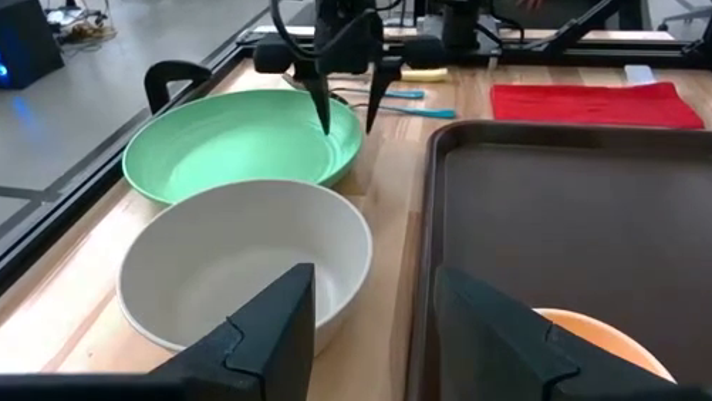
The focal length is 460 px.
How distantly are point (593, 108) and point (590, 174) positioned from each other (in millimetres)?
149

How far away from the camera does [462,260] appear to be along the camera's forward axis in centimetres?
38.8

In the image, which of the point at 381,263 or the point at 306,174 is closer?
the point at 381,263

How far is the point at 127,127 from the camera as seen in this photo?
2.564m

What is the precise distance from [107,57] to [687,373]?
13.242 ft

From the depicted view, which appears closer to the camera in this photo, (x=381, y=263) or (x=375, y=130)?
(x=381, y=263)

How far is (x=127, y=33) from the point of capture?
3.903m

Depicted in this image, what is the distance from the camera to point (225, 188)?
37.0 centimetres

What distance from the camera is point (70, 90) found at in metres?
3.017

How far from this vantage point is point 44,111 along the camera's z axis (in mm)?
2762

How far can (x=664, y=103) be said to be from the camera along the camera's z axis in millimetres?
594

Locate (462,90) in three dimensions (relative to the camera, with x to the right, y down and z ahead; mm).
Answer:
(152, -158, 668)

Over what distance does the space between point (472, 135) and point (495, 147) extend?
29 mm

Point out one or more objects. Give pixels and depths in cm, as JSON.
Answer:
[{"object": "bowl", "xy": [243, 262], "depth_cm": 38.4}]

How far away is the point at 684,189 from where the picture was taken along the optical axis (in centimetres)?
45.8

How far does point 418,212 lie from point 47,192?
2164 millimetres

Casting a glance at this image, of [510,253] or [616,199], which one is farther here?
[616,199]

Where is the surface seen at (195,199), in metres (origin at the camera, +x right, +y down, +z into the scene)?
(-0.128, -0.001, 0.361)
